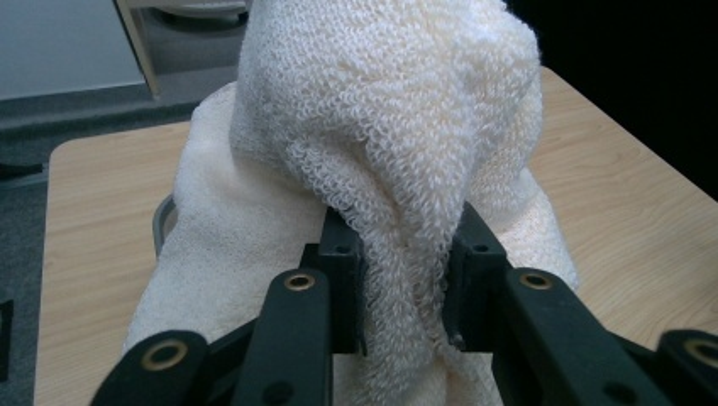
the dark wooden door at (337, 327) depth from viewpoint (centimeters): Not found.
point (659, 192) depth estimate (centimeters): 51.5
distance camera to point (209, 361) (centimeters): 6.0
